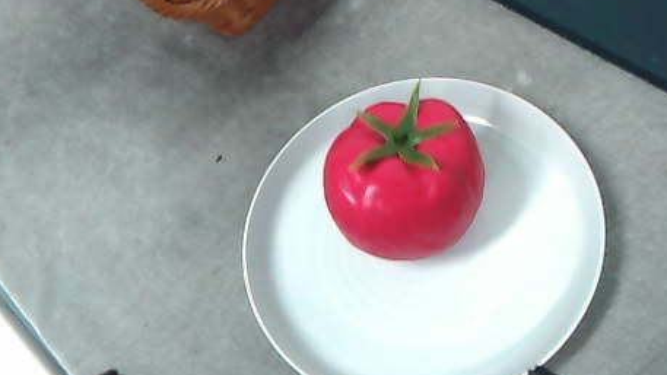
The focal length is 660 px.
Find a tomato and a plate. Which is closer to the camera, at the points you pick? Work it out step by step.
Tomato: pixel (403, 168), depth ≈ 29.5 cm
Plate: pixel (438, 331), depth ≈ 33.1 cm
Compare the depths: 29.5 < 33.1
Closer to the camera: tomato
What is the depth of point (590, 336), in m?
0.312
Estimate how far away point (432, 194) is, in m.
0.296
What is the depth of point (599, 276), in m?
0.322
